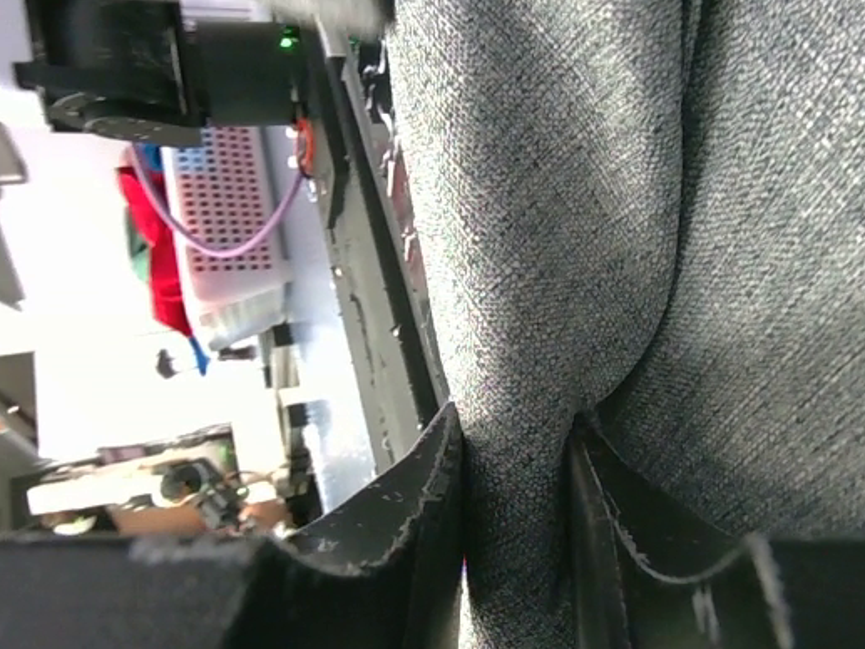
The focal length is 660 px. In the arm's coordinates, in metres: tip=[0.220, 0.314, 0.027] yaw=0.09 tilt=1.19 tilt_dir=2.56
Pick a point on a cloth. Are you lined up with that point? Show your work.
Cloth: at (733, 181)
Where the gripper would land, going straight down: (596, 405)
Offset right in the image: about 0.043 m
Offset up in the image: about 0.053 m
Image right, in the arm's axes = (cos(yaw), sin(yaw)) = (cos(0.09), sin(0.09)) = (0.996, 0.090)
Image up, in the arm's axes = (-sin(yaw), cos(yaw)) = (-0.090, 0.996)
Move = offset right * image right + offset up * image up = 0.043 * (0.996, 0.090) + 0.053 * (-0.090, 0.996) = (0.038, 0.057) m
New position = tip + move = (0.220, 0.314) + (0.038, 0.057) = (0.258, 0.371) m
Distance to move = sqrt(0.038^2 + 0.057^2) = 0.069 m
Lined up (within 0.02 m)? 0.069 >= 0.02, so no
